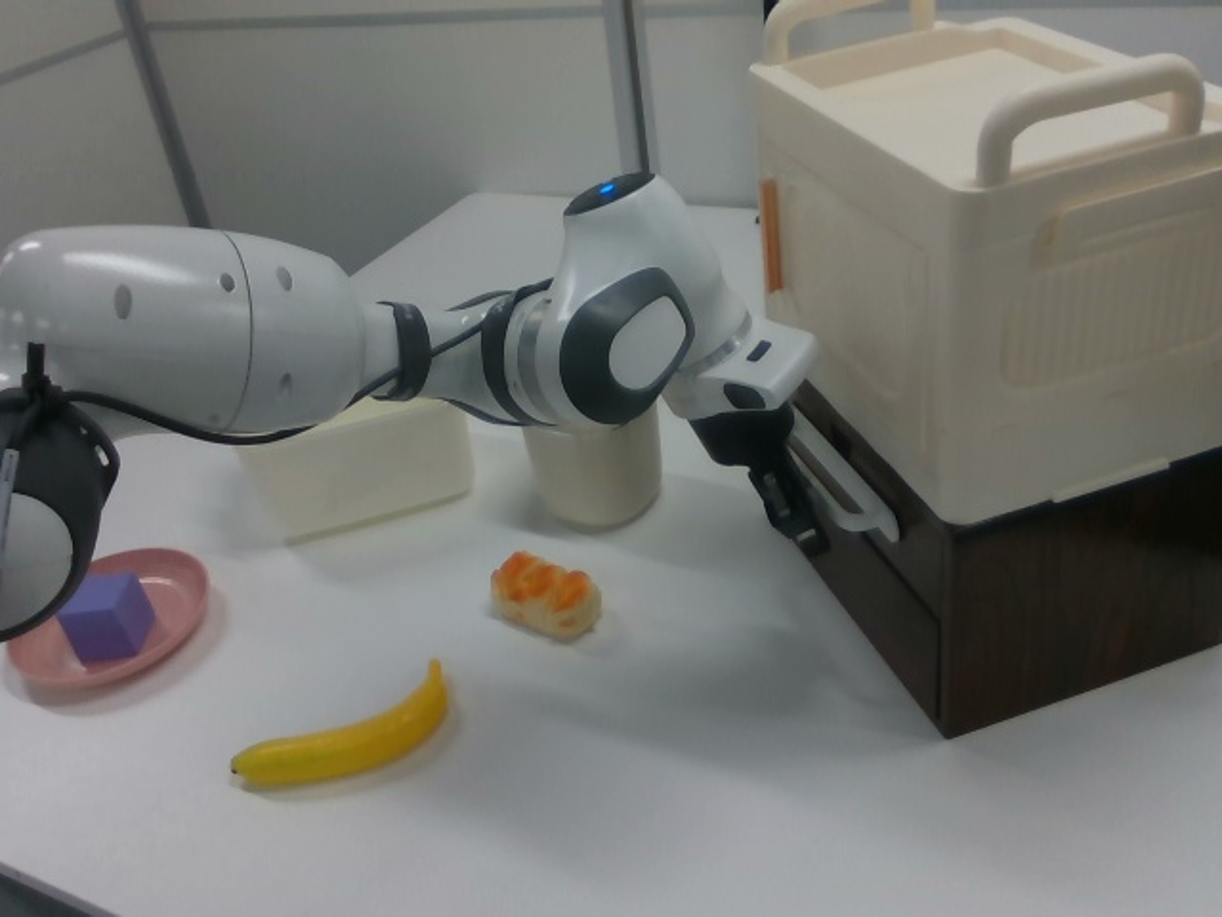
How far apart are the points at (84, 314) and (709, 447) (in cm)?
47.1
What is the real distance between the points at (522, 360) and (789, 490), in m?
0.250
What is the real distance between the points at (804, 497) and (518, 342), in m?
0.281
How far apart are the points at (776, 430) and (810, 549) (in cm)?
13.0
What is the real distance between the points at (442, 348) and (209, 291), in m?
0.243
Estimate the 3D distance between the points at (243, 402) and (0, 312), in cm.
11.8
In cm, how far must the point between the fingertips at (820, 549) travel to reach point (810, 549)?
2.2
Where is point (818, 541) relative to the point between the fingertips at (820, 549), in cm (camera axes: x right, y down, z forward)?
-0.6, -0.8, -2.2
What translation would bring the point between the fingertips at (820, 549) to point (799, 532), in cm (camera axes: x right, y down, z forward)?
-2.6, -1.7, -4.9
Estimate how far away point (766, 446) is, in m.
0.868
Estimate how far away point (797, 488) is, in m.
0.911
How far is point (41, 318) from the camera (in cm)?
53.5
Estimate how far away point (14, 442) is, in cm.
50.1
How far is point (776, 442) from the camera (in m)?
0.870
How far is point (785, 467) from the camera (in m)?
0.899
